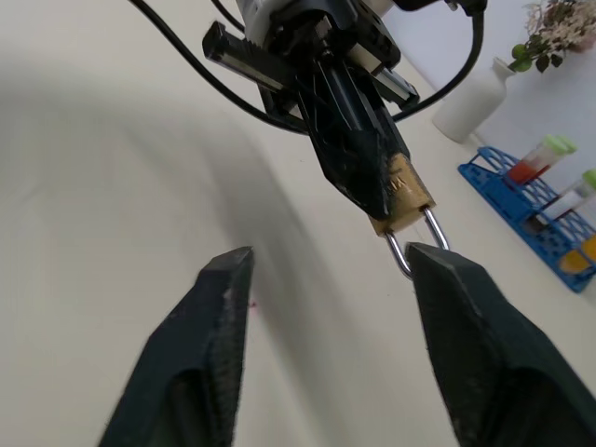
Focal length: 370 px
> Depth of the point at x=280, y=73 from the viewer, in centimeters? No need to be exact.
approximately 17 centimeters
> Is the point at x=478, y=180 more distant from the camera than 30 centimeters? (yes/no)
yes
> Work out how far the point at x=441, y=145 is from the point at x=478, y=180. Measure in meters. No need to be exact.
approximately 0.10 meters
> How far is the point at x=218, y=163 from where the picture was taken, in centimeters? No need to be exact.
approximately 32 centimeters
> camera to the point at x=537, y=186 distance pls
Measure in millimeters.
approximately 628 millimeters
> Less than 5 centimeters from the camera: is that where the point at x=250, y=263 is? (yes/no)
no
